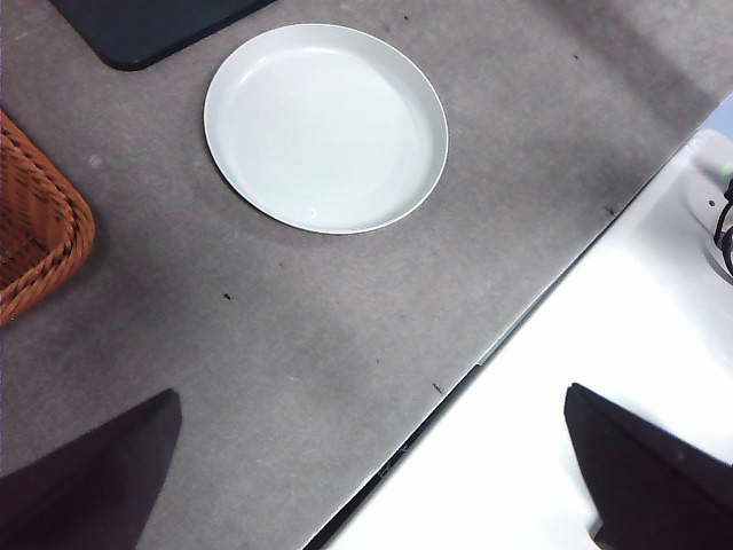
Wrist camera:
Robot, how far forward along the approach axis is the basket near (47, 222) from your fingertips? 7.8 in along the approach axis.
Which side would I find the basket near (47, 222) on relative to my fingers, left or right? Confirmed: left.
